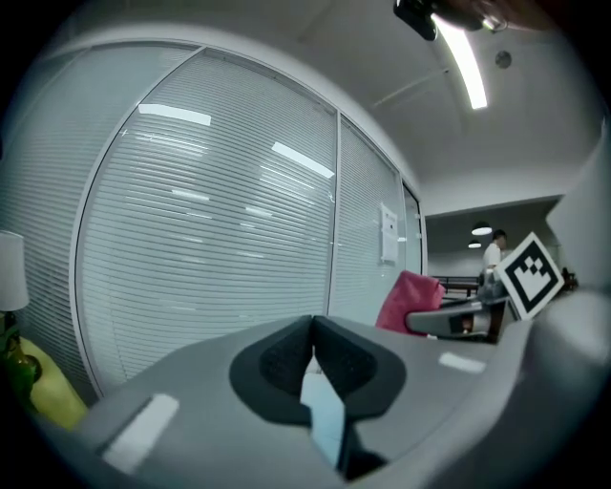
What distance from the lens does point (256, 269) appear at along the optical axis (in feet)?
1.739

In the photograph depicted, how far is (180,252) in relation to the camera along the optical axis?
1.243 ft

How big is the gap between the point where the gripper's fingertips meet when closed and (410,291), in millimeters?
158

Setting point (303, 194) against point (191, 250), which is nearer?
point (191, 250)

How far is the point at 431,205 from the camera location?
2.006m

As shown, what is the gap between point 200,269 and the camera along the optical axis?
0.413 m

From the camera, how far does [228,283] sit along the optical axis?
0.466 metres

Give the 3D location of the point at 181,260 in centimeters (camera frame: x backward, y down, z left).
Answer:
(-38.0, 5.3, 40.6)

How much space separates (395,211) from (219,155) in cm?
151.3

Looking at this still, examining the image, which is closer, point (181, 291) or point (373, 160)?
point (181, 291)

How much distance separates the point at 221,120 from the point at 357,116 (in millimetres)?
1309

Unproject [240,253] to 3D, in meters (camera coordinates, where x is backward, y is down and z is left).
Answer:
(-0.497, 0.036, 0.244)

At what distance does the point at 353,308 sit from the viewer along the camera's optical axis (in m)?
0.834

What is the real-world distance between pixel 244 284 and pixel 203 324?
20.9 cm

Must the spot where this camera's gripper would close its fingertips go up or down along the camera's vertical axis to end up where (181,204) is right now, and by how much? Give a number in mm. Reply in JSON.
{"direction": "up", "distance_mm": 184}

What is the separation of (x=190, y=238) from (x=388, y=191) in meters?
1.540

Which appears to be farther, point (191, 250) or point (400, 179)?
point (400, 179)

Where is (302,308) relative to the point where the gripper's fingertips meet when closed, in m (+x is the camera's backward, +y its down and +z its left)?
(-0.525, 0.250, 0.030)

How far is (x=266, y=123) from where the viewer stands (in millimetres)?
572

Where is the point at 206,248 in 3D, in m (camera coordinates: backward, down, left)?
(-0.430, 0.017, 0.339)

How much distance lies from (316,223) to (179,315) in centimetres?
67.7

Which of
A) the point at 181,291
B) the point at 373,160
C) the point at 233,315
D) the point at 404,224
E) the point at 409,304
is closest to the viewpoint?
the point at 409,304

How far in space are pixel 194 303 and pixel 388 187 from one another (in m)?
1.660

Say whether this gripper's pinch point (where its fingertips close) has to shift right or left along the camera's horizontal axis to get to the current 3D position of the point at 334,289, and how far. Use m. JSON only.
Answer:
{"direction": "right", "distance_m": 0.139}

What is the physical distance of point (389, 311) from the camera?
0.593 feet

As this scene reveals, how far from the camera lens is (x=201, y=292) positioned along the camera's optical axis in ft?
1.344

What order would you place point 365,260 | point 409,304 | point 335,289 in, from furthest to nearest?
1. point 365,260
2. point 335,289
3. point 409,304
